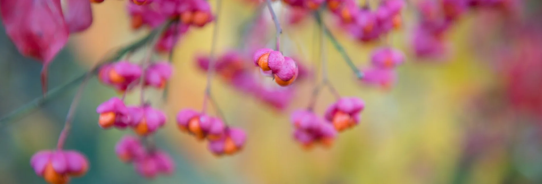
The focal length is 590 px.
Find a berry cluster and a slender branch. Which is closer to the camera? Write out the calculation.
Berry cluster: pixel (250, 80), depth ≈ 24.8 cm
Slender branch: pixel (148, 60), depth ≈ 17.2 cm
Comparison: 17.2 < 24.8
Closer: slender branch
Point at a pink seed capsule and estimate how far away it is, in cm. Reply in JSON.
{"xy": [345, 113], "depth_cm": 18.0}
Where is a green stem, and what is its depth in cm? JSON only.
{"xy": [338, 47], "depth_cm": 17.7}
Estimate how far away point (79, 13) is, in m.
0.161
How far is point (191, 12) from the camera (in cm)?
16.9
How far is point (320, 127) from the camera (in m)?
0.185
